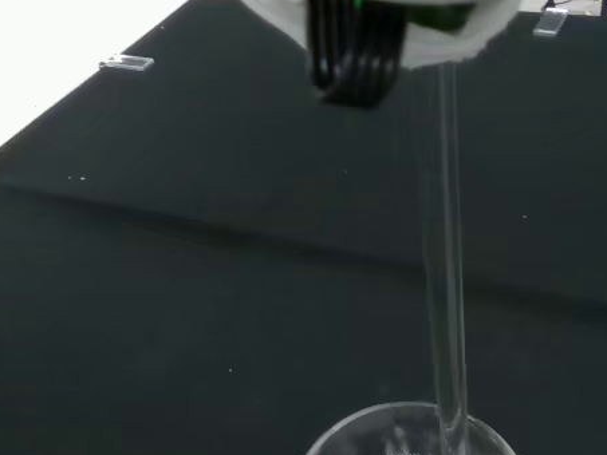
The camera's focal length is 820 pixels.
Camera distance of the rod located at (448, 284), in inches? Somewhere near 17.1 inches.
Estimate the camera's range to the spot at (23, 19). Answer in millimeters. About 2732 millimeters.
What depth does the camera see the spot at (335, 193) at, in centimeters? Around 52.2 centimeters.
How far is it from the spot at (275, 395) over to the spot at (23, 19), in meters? Straight line: 2.621 meters.
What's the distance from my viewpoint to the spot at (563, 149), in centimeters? I'd say 53.0 centimeters.
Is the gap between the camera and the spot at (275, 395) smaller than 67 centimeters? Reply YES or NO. YES.
